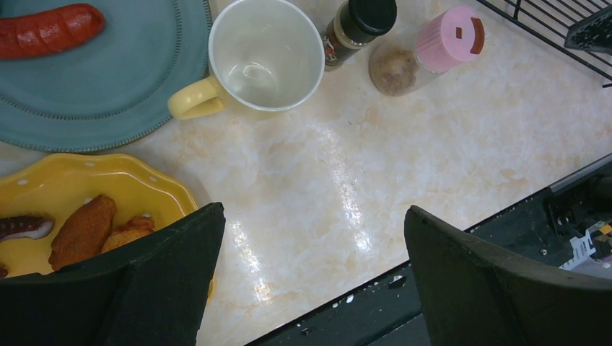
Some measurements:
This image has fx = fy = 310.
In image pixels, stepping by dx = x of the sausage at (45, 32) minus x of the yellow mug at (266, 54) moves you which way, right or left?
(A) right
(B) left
B
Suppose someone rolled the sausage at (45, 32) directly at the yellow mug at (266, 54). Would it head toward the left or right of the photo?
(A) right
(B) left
A
